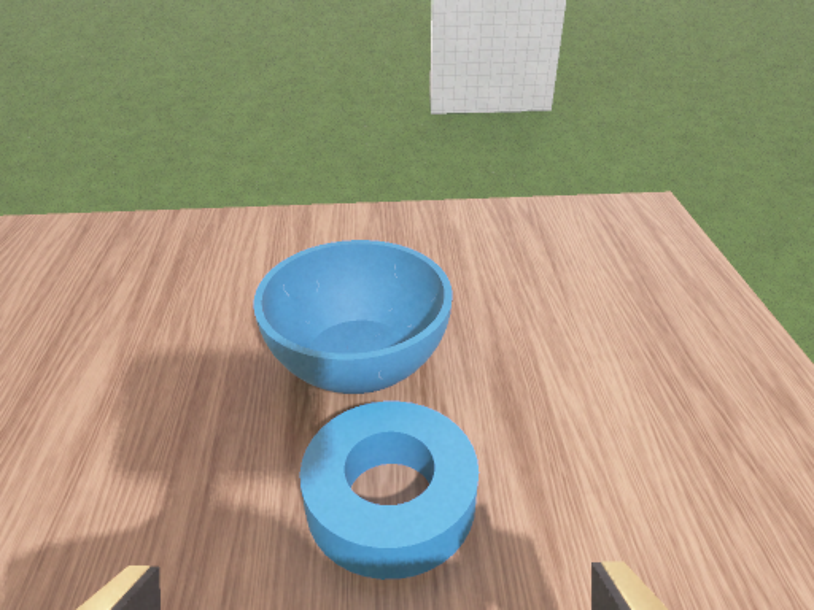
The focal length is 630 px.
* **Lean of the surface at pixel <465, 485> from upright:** 90 deg
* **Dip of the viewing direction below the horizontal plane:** 38 deg
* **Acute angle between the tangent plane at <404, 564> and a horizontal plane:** 90 deg
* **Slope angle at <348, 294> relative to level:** 56 deg
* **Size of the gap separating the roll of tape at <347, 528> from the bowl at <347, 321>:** 1 cm
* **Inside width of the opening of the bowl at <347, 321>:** 8 cm
